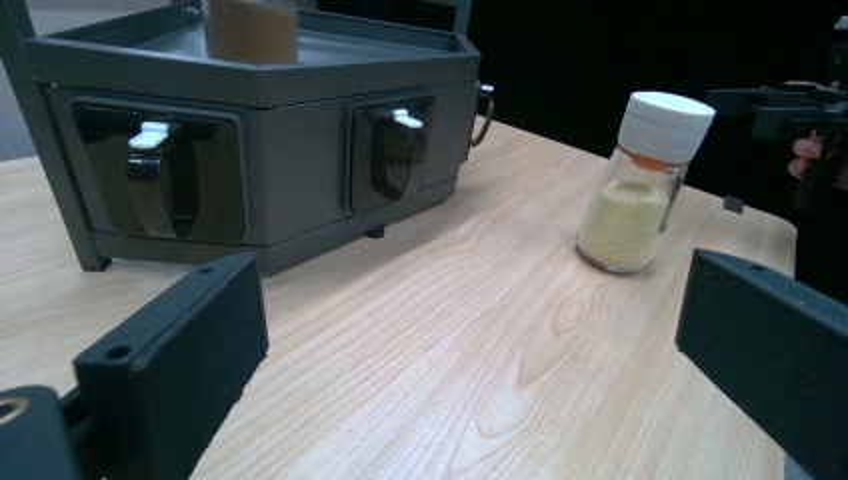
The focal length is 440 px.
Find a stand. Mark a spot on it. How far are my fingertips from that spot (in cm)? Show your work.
Where the fingertips would meet: pixel (461, 269), depth ~ 11.4 cm
Stand: pixel (291, 151), depth ~ 28.0 cm
Ahead = object depth - fingertip depth = 28.0 - 11.4 = 16.6 cm
Right of the fingertips ~ -9.6 cm
Down from the fingertips ~ -6.6 cm
Straight-line distance = sqrt(ahead**2 + right**2 + down**2) = sqrt(16.6**2 + (-9.6)**2 + (-6.6)**2) = 20.3 cm
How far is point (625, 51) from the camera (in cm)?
82.1
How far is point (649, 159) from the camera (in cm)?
33.8
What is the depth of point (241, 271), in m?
0.084
